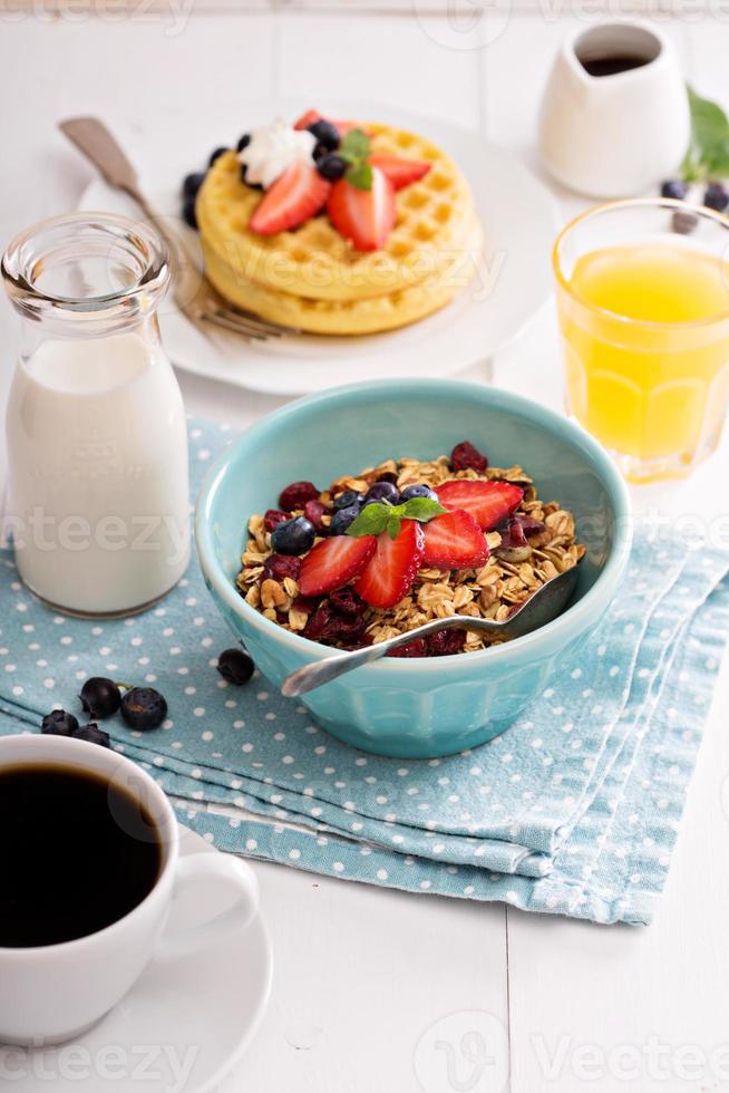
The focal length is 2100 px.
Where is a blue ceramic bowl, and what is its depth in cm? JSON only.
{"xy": [420, 434], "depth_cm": 88.6}
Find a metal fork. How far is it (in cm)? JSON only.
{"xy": [181, 258], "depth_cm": 103.4}
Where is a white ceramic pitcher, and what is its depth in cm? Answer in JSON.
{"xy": [615, 112], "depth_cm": 106.0}
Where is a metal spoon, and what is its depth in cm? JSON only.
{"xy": [506, 628], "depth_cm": 80.3}
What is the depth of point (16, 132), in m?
1.135
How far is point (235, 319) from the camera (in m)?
1.000
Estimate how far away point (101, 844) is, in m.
0.722
